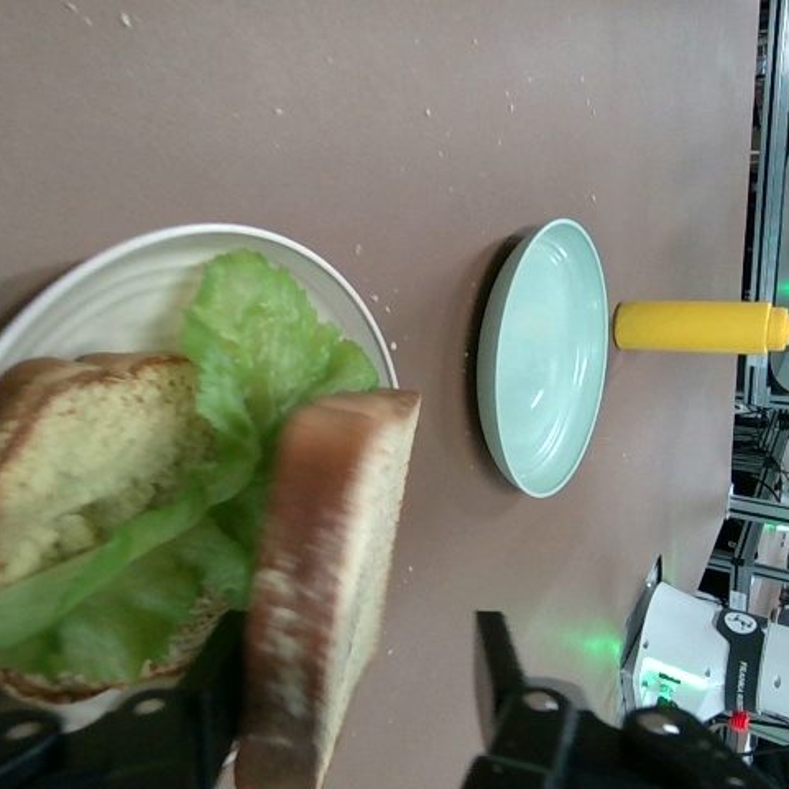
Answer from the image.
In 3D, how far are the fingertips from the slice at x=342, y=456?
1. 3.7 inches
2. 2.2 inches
2
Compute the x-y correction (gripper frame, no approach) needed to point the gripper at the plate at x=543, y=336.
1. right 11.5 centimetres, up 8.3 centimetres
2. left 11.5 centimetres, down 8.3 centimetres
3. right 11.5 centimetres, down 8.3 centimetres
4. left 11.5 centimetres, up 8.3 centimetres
1
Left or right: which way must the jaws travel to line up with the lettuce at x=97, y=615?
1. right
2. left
2
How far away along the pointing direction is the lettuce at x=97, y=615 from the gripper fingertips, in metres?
0.016 metres
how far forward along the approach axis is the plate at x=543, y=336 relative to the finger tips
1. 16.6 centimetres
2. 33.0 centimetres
2
